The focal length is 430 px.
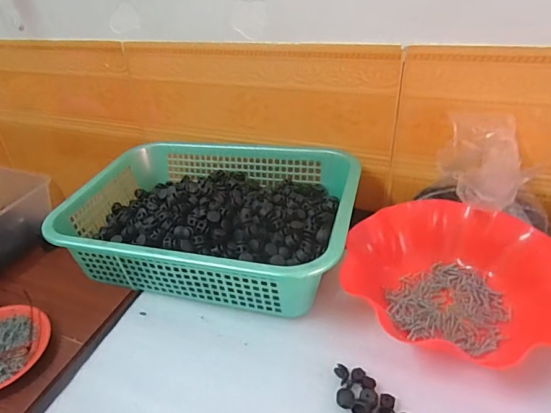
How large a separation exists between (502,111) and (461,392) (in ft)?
1.115

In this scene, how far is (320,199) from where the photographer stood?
26.16 inches

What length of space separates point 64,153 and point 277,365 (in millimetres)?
843

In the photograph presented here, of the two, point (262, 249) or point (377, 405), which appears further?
point (262, 249)

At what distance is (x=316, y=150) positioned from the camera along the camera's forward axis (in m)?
0.684

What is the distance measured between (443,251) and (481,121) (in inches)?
6.33

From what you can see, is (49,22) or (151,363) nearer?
(151,363)

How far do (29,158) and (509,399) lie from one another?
42.34 inches

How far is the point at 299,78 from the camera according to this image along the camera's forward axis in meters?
0.639

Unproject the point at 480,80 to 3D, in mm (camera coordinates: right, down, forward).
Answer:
(244, -153, 566)

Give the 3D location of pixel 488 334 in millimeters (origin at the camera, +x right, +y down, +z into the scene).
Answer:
(222, 136, 495)

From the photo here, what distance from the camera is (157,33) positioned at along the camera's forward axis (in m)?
0.697

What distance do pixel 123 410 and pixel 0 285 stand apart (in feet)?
2.117

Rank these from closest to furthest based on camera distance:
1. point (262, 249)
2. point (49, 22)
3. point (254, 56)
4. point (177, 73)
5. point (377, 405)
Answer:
1. point (377, 405)
2. point (262, 249)
3. point (254, 56)
4. point (177, 73)
5. point (49, 22)

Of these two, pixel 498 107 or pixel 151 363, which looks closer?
pixel 151 363

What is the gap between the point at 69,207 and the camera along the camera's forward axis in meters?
0.582

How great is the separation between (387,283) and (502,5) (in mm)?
345

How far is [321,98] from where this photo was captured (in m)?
0.639

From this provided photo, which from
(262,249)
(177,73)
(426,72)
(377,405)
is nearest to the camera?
(377,405)

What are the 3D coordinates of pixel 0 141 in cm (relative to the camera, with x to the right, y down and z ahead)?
(-72.1, -17.0, 105.1)

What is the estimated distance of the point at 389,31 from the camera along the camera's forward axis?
58.2cm

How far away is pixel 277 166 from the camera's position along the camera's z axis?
0.706 metres

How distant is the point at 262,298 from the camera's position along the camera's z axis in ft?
1.615
